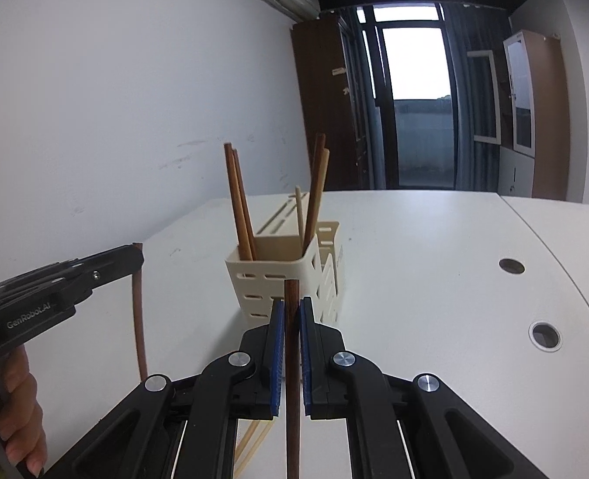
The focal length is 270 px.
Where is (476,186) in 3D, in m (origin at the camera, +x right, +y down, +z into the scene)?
(2.133, -0.630, 2.570)

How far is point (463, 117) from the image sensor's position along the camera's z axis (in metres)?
2.349

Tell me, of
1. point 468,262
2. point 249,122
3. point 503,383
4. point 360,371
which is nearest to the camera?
point 360,371

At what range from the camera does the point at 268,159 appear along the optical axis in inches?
67.32

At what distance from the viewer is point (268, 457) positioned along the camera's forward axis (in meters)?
0.198

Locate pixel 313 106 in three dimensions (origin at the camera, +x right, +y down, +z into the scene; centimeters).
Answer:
(16.1, -117.2, 215.4)

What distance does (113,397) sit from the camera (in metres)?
0.263

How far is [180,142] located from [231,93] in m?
0.507

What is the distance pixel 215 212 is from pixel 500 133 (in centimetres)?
284.7

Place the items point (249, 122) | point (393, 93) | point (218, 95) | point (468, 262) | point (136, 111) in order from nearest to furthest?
point (468, 262)
point (136, 111)
point (218, 95)
point (249, 122)
point (393, 93)

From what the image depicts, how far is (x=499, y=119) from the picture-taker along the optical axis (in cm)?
196.4

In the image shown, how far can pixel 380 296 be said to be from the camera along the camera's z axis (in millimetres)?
404

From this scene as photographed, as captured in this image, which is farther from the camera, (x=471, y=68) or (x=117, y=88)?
(x=471, y=68)

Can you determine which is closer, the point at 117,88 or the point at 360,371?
the point at 360,371

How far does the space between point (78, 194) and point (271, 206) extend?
0.661 m

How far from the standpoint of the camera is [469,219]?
592 millimetres

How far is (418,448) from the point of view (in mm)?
49

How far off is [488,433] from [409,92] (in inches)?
136.43

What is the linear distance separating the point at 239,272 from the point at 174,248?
55.5cm

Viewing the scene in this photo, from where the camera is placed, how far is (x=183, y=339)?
375mm

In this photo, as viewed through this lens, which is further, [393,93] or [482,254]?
[393,93]

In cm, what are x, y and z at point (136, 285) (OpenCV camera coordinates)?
(-10.0, 2.9, 14.7)

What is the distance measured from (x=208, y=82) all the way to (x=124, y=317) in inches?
45.82
